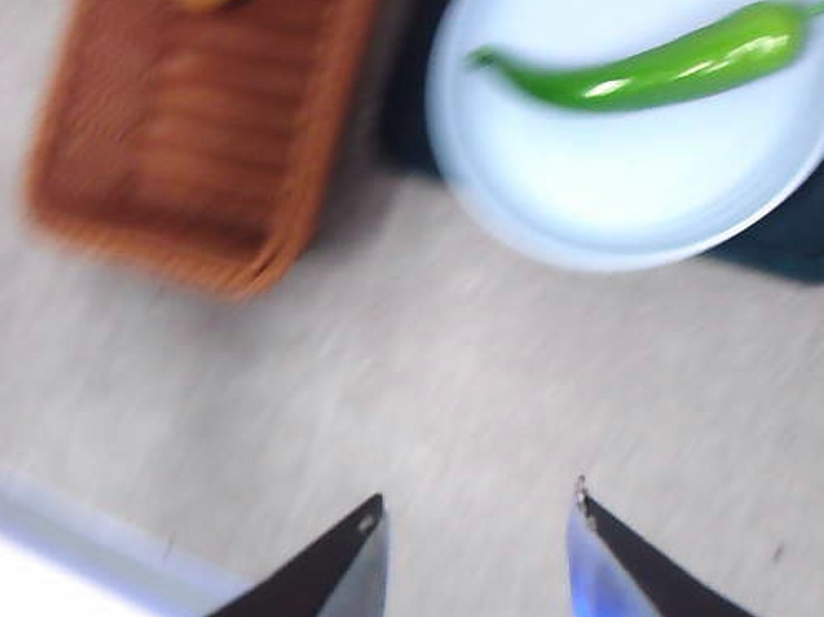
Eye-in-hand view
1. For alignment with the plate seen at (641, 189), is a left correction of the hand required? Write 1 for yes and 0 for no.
0
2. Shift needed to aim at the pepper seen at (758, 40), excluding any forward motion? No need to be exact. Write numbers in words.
one hundred twenty-six millimetres to the right, eighty-eight millimetres up
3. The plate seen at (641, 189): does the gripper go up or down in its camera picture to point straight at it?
up
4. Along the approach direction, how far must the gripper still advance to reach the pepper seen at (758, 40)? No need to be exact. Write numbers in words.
two hundred sixty-six millimetres
